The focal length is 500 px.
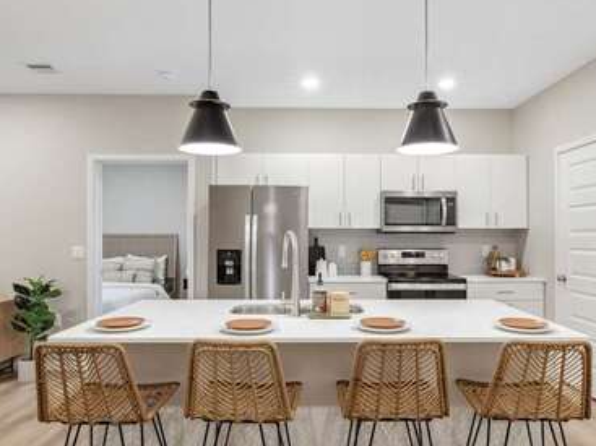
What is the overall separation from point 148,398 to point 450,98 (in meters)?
4.04

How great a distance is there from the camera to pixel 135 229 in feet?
24.8

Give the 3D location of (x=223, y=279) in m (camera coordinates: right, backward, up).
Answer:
(-0.67, -4.46, -0.51)

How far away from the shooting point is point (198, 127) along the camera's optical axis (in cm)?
254

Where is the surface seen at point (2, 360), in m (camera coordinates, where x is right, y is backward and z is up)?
(-2.67, -4.47, -1.25)

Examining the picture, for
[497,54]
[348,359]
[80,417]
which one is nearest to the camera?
[80,417]

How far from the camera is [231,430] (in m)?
2.25

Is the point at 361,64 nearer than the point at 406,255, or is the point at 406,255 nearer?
the point at 361,64

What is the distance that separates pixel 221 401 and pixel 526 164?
4241 millimetres

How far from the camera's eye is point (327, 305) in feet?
8.05

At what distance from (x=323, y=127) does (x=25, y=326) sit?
3.42 m

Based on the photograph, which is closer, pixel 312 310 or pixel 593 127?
pixel 312 310

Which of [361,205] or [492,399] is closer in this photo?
[492,399]

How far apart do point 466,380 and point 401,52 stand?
251 cm

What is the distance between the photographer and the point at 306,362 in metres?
2.27

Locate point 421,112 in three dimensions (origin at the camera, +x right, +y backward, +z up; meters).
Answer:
(0.63, -2.61, 0.56)

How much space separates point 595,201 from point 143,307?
3.34 meters

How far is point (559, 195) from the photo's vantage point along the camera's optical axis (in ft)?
14.3

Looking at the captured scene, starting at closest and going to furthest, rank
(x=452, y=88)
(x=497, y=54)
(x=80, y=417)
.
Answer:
(x=80, y=417) → (x=497, y=54) → (x=452, y=88)

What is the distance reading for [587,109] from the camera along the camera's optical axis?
13.1 ft

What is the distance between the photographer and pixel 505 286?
463 centimetres

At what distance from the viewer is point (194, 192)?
16.2 ft

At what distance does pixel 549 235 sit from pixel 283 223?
239 centimetres
